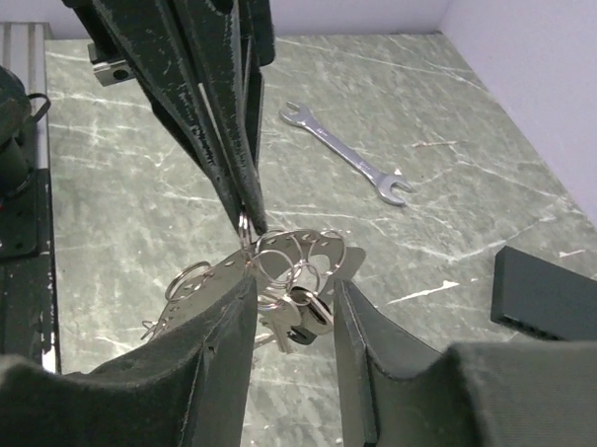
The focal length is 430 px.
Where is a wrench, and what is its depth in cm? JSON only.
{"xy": [297, 117], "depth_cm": 62.0}
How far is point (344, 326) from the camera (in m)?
0.102
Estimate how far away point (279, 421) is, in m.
0.394
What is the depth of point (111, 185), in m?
0.498
